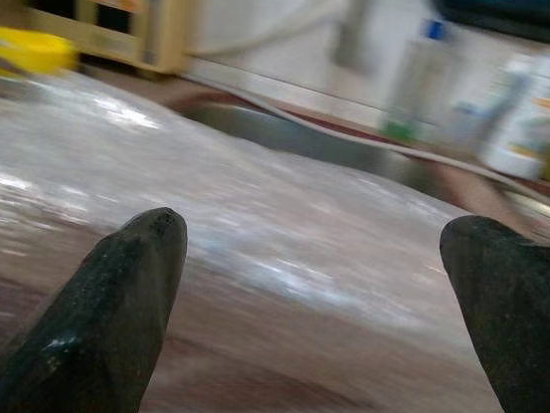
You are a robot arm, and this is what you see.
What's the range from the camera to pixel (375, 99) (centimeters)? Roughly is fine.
Pixel (375, 99) lies at roughly 74 cm from the camera.

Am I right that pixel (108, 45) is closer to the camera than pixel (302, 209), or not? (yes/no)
no

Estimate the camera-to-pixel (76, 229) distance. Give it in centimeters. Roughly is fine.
Pixel (76, 229) lies at roughly 26 cm from the camera.

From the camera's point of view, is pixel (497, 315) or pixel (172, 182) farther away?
Comparing pixel (172, 182) with pixel (497, 315), the object at greater depth is pixel (172, 182).

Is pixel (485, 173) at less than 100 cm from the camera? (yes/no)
yes

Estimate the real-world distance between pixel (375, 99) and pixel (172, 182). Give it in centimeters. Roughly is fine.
The 3D distance between pixel (375, 99) and pixel (172, 182) comes to 56 cm.

